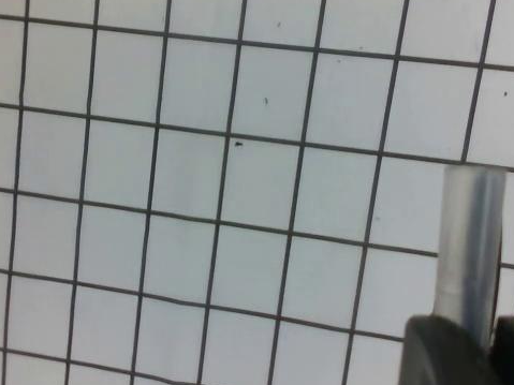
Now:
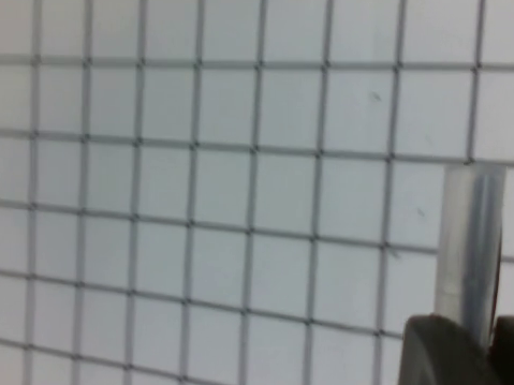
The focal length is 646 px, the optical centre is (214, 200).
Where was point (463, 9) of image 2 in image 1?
out of view
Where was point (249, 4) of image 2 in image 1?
out of view
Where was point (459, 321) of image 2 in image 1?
on the gripper
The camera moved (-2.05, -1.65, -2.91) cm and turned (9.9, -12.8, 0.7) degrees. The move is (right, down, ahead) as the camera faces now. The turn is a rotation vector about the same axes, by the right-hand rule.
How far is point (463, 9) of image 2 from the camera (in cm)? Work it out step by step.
Same point in image 1: out of view, so can't triangulate
Depth by eye ≈ 38.4 cm
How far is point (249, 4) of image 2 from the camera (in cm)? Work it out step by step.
Same point in image 1: out of view, so can't triangulate
Depth by eye ≈ 44.8 cm
